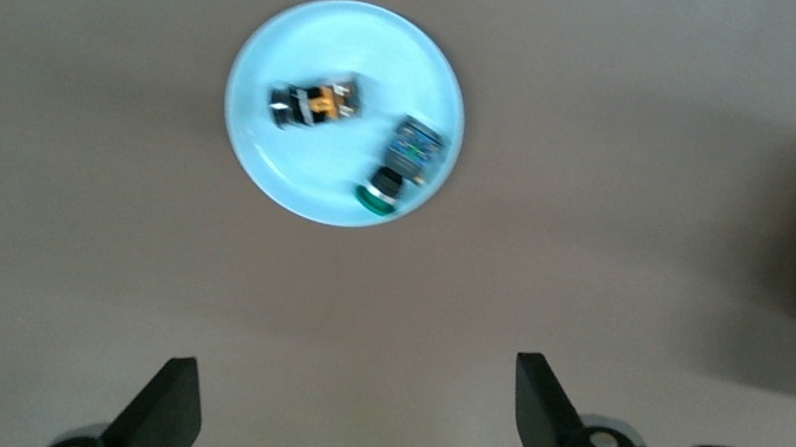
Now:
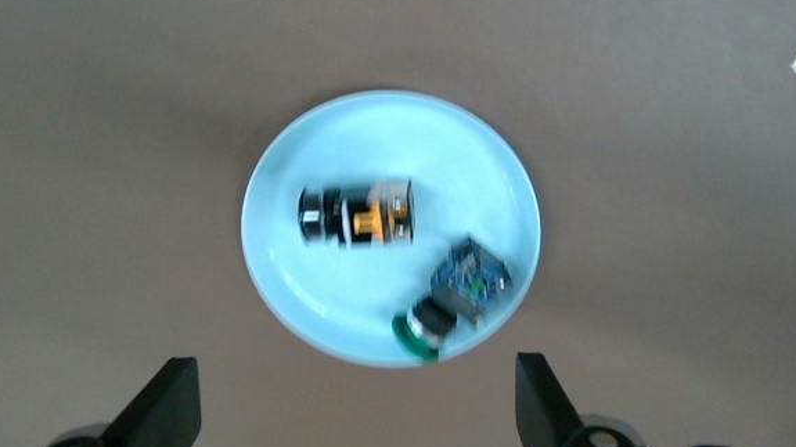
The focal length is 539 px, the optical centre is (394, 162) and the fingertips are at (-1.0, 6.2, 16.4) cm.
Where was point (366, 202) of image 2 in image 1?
[319, 87]
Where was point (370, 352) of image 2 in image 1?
[342, 216]
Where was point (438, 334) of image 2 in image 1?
[392, 195]
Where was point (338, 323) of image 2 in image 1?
[315, 196]
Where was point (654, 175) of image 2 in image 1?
[546, 50]
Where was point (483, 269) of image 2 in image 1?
[418, 136]
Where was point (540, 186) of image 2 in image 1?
[458, 70]
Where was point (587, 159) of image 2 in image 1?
[492, 44]
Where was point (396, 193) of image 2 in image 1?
[344, 80]
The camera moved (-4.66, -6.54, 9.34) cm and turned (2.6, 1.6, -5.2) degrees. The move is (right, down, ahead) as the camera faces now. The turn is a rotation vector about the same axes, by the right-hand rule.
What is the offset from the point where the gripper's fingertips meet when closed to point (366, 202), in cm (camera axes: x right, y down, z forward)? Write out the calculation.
Same point in image 1: (319, 87)
Lens distortion: small
Without the rotation = (319, 87) rotated by (-2.6, -1.6, 5.2) degrees = (310, 104)
Parallax in y = 104 − 202 = -98 px
Pixels from centre = 104 − 162 = -58 px
Depth = (focal length × move down − pixels from centre × move ahead) ÷ parallax = (539 × (-6.54) − (-58) × 9.34) ÷ (-98) = (-3525.06 − (-541.72)) ÷ (-98) = -2983.34 ÷ (-98) = 30.4 cm
Right of the camera = (x − centre x) × depth ÷ focal length = (366 − 394) × 30.4 ÷ 539 = -1.6 cm
Down from the camera = (y − centre y) × depth ÷ focal length = (202 − 162) × 30.4 ÷ 539 = 2.3 cm
Offset = (right, down, depth) − fingertips = (-1.6, 2.3, 30.4) − (-1.0, 6.2, 16.4) = (-0.6, -3.9, 14.0) cm
Would the fingertips close on that exact spot? no
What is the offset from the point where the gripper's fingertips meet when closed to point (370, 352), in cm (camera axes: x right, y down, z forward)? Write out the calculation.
Same point in image 1: (342, 216)
Lens distortion: small
Without the rotation = (342, 216) rotated by (-2.6, -1.6, 5.2) degrees = (321, 235)
Parallax in y = 235 − 352 = -117 px
Pixels from centre = 235 − 162 = 73 px
Depth = (focal length × move down − pixels from centre × move ahead) ÷ parallax = (539 × (-6.54) − 73 × 9.34) ÷ (-117) = (-3525.06 − 681.82) ÷ (-117) = -4206.88 ÷ (-117) = 36.0 cm
Right of the camera = (x − centre x) × depth ÷ focal length = (370 − 394) × 36.0 ÷ 539 = -1.6 cm
Down from the camera = (y − centre y) × depth ÷ focal length = (352 − 162) × 36.0 ÷ 539 = 12.7 cm
Offset = (right, down, depth) − fingertips = (-1.6, 12.7, 36.0) − (-1.0, 6.2, 16.4) = (-0.6, 6.5, 19.6) cm
Would the fingertips close on that exact spot? no
